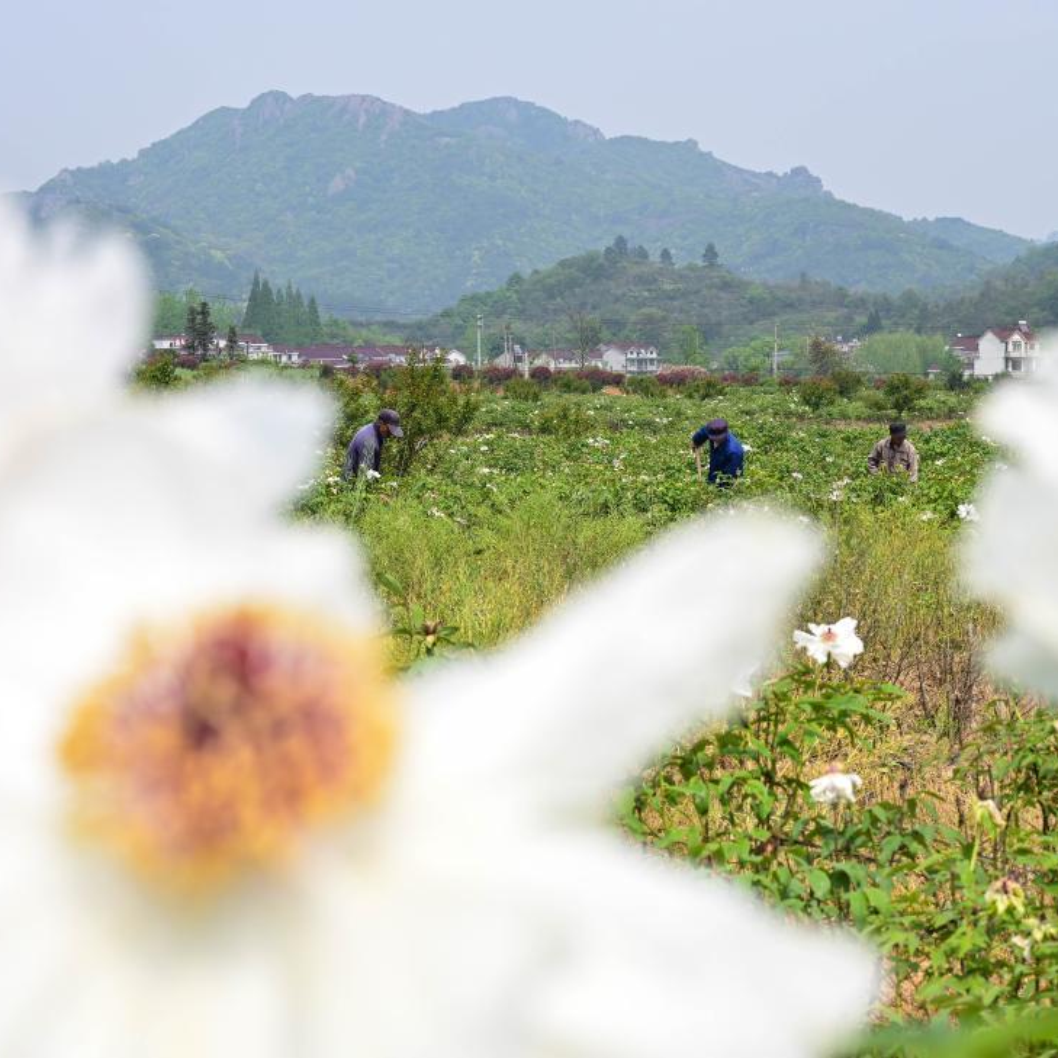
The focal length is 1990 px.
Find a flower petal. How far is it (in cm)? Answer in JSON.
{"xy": [614, 666], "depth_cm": 24.8}
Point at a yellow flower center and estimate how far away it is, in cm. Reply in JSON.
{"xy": [230, 745], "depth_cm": 25.0}
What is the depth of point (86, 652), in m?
0.266
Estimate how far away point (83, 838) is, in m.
0.248
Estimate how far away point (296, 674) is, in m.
0.257
